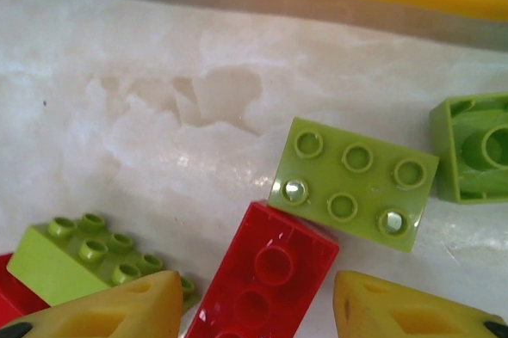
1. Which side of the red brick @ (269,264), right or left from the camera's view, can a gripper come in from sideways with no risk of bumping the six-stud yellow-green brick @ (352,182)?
left
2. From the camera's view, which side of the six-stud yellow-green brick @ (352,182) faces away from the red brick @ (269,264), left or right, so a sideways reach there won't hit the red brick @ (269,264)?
right
